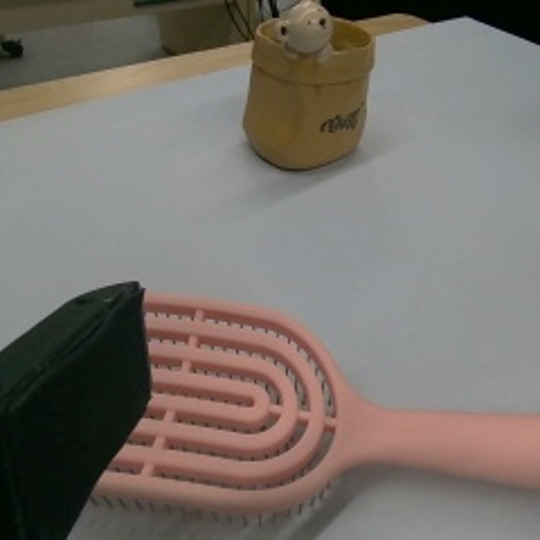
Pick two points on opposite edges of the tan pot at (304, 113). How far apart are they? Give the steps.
Real size: about 7.6 cm
Opposite edges: (250, 85), (366, 100)
Apparent size = sqrt((366 - 250)^2 + (100 - 85)^2) = 117 px
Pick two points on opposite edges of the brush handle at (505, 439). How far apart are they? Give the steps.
Real size: about 2.3 cm
Opposite edges: (498, 482), (509, 415)
Apparent size = sqrt((509 - 498)^2 + (482 - 415)^2) = 68 px
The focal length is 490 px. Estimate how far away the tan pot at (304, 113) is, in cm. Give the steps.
Depth = focal length * real size / apparent size = 490 * 7.6 / 117 = 31.8 cm
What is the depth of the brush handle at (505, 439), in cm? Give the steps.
Depth = focal length * real size / apparent size = 490 * 2.3 / 68 = 16.6 cm
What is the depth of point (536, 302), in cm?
26.2
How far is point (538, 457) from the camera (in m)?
0.166
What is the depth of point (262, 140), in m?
0.321
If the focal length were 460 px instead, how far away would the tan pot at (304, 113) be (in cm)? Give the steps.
Depth = focal length * real size / apparent size = 460 * 7.6 / 117 = 29.9 cm
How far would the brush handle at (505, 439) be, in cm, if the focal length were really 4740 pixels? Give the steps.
Depth = focal length * real size / apparent size = 4740 * 2.3 / 68 = 160.3 cm
